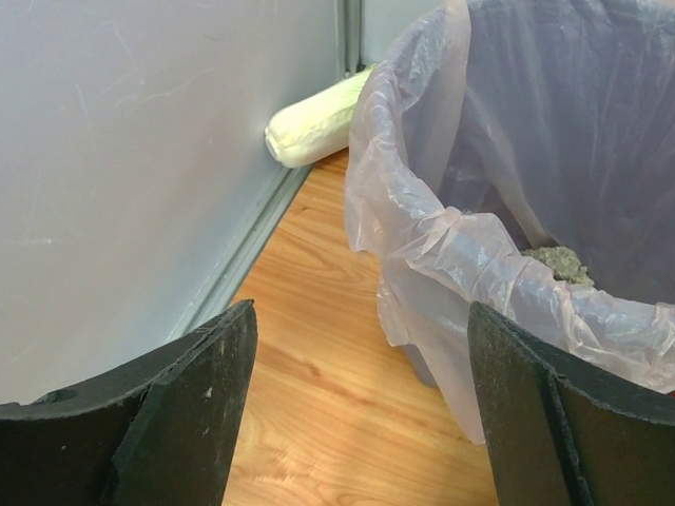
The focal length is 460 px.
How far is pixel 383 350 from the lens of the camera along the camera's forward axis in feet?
1.48

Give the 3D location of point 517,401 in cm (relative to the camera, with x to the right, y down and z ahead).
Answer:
(4.0, 3.3, 9.9)

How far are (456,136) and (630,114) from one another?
12.5 centimetres

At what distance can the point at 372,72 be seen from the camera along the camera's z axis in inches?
9.80

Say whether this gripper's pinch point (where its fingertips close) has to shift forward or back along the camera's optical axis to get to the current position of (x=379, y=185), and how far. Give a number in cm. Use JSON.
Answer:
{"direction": "forward", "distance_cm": 5.1}

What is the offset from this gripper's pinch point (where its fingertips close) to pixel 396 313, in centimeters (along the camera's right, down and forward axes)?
(2.0, 0.9, 6.4)

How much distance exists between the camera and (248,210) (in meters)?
0.58

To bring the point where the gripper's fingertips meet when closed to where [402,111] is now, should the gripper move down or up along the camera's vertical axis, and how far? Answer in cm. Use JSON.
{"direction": "up", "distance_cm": 10.3}

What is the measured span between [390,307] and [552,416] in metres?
0.13

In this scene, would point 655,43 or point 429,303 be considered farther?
point 655,43

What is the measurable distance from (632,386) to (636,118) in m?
0.31

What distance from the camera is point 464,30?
27.8 cm

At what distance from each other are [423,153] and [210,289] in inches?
12.64

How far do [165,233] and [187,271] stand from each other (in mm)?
69

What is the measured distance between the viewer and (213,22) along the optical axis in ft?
1.33

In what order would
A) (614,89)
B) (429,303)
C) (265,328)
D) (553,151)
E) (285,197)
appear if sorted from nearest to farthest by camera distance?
(429,303) < (614,89) < (553,151) < (265,328) < (285,197)

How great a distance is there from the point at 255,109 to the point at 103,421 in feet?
1.61

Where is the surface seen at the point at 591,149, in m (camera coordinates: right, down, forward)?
(0.202, -0.083, 0.351)

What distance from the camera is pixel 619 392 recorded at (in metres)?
0.08

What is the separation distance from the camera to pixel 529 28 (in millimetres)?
301

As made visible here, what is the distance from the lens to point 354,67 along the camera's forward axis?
70.9 centimetres

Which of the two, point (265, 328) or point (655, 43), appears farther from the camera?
point (265, 328)

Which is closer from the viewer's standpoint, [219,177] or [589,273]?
[589,273]

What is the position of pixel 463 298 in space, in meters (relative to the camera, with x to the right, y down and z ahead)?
(0.052, 0.019, 0.184)

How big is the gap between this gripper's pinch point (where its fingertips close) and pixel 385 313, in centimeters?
6.9

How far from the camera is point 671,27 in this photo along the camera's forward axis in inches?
10.90

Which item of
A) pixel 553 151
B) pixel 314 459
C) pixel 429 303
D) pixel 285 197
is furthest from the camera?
pixel 285 197
